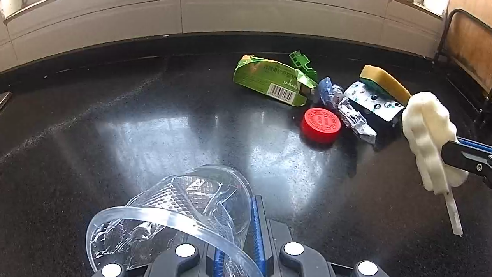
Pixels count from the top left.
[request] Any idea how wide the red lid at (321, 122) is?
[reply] About 0.051 metres.
